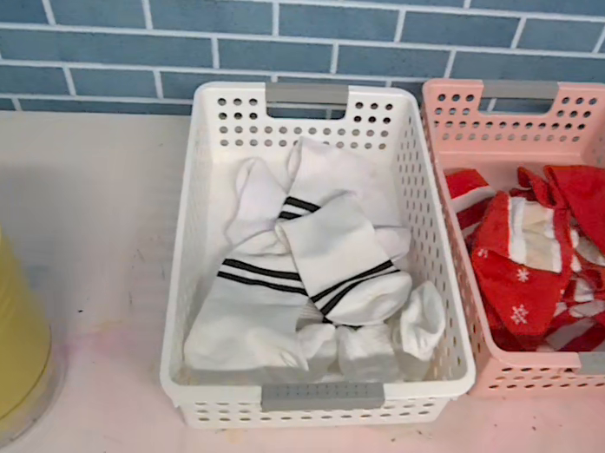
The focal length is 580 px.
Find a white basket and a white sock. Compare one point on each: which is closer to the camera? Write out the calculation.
White basket: pixel (362, 119), depth ≈ 59.7 cm
White sock: pixel (356, 285), depth ≈ 50.3 cm
Depths: 50.3 < 59.7
Answer: white sock
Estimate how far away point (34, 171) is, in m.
0.577
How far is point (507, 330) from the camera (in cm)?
48.9
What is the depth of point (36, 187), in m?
0.565
